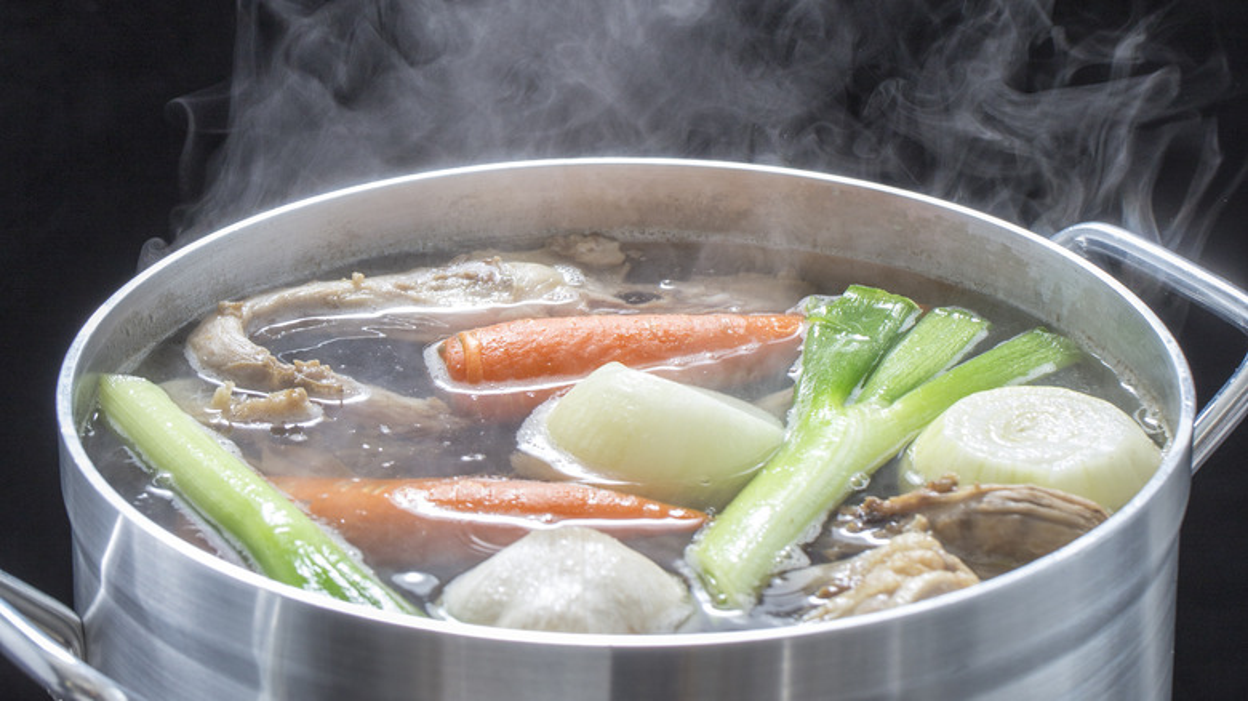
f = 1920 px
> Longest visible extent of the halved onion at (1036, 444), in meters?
~0.066m
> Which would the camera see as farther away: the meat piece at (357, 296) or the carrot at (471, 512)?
the meat piece
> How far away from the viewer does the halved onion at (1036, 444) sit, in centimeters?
~52.8cm
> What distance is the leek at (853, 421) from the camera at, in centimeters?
~55.4cm
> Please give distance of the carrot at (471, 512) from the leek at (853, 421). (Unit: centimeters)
~11.6cm
